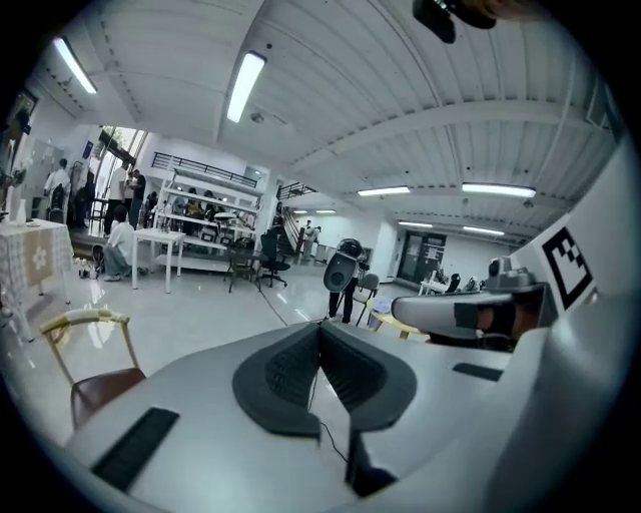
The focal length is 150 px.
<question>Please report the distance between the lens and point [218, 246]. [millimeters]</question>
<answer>2533 millimeters</answer>
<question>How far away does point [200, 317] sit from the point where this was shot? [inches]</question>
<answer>53.7 inches</answer>
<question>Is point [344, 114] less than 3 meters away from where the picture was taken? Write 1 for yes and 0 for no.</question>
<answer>1</answer>
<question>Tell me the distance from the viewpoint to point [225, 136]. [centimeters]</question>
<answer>245.6 centimeters</answer>
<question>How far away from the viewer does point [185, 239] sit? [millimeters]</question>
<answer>2149 millimeters</answer>
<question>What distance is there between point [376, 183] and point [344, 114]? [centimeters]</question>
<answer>226.4 centimeters</answer>
